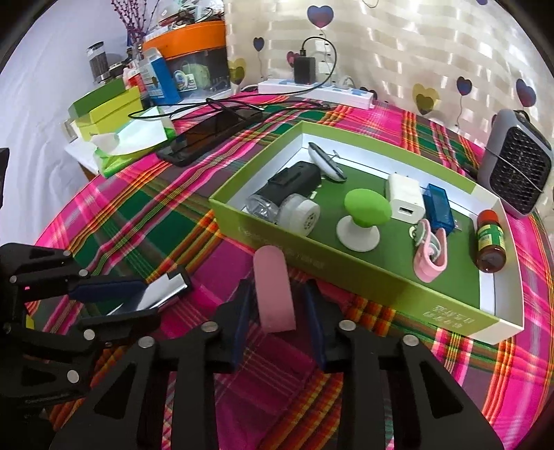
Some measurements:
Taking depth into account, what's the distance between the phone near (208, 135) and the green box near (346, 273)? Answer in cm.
The actual distance between the phone near (208, 135) and the green box near (346, 273) is close to 24.8cm.
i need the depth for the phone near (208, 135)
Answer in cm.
Relative to the camera, the phone near (208, 135) sits at a depth of 25.6cm.
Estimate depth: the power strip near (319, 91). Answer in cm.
From the viewpoint of this photo, the power strip near (319, 91) is 35.8cm away.
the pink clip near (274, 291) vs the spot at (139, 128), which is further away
Of the pink clip near (274, 291) and the spot at (139, 128), the camera is farther from the spot at (139, 128).
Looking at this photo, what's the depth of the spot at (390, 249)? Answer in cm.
The camera sees the spot at (390, 249) at a depth of 14.0cm.
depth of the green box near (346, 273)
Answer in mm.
The green box near (346, 273) sits 110mm from the camera.
